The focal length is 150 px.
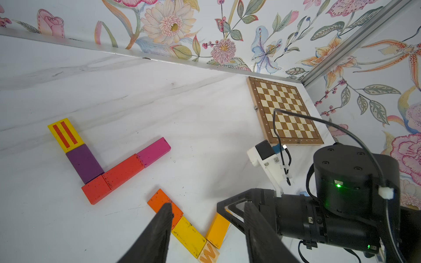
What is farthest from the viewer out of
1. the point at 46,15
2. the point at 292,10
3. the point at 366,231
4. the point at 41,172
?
the point at 292,10

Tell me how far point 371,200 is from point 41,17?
63.7 centimetres

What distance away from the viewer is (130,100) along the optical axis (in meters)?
0.336

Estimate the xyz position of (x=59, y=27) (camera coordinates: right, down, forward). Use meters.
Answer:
(-0.352, -0.224, 0.347)

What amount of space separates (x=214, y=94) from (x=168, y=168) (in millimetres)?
243

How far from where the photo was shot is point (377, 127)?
51.5 centimetres

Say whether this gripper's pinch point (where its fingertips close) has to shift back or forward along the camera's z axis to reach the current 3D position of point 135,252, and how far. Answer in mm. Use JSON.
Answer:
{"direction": "back", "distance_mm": 36}

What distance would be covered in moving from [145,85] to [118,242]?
301 millimetres

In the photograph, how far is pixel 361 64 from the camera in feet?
1.816

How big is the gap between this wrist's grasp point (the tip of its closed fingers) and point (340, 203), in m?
0.161

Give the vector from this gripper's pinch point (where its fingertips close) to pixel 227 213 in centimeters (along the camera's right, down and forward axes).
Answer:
(3.3, 9.0, 16.6)

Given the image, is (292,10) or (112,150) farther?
(292,10)

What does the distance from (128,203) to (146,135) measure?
122 millimetres

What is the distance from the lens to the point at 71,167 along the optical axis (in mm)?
245

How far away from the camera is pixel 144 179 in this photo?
27.6 cm

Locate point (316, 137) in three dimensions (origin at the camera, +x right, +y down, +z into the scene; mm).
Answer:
(373, 31, 507)

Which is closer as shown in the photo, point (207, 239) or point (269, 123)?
point (207, 239)

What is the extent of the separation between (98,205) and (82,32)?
38.8cm

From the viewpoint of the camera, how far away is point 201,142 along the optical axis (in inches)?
13.95

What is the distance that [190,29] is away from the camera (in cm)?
42.3

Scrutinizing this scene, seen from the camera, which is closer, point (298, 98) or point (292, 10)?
point (292, 10)

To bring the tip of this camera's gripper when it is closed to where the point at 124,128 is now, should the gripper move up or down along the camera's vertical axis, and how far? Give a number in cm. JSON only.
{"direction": "up", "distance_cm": 5.0}

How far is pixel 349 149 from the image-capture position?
0.177 m

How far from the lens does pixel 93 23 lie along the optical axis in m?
0.358

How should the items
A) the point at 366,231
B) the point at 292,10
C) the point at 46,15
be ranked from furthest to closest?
1. the point at 292,10
2. the point at 46,15
3. the point at 366,231

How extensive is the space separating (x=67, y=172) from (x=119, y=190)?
8.4cm

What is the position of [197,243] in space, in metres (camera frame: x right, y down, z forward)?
(-0.019, 0.183, 0.249)
